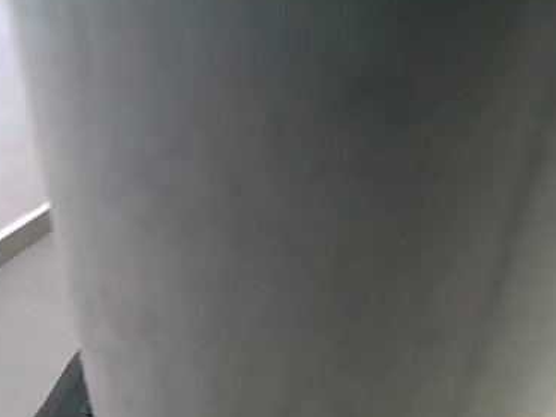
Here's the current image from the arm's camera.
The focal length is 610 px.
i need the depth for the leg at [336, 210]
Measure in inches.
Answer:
1.8
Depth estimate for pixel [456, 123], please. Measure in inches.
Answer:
1.7
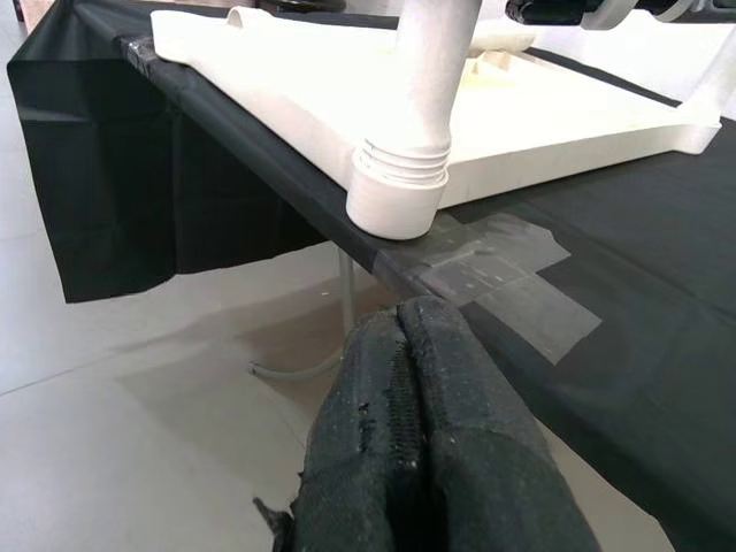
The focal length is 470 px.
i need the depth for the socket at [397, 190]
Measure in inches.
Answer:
10.7
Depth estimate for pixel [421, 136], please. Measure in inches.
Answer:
10.2
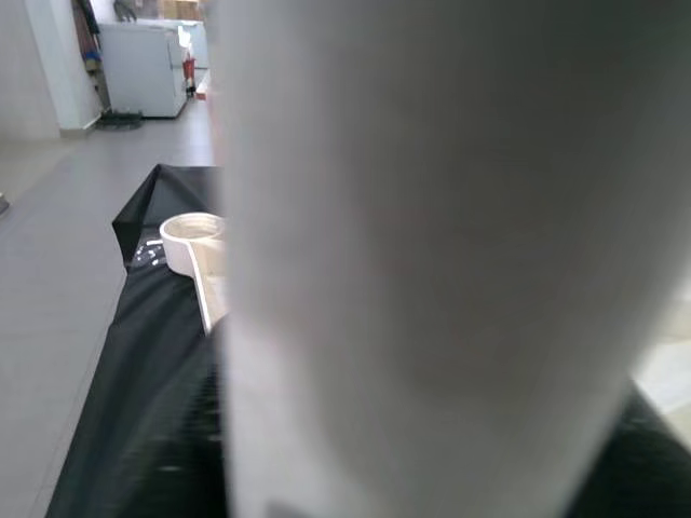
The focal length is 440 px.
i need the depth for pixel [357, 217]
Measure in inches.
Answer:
3.1
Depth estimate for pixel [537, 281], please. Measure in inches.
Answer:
2.8
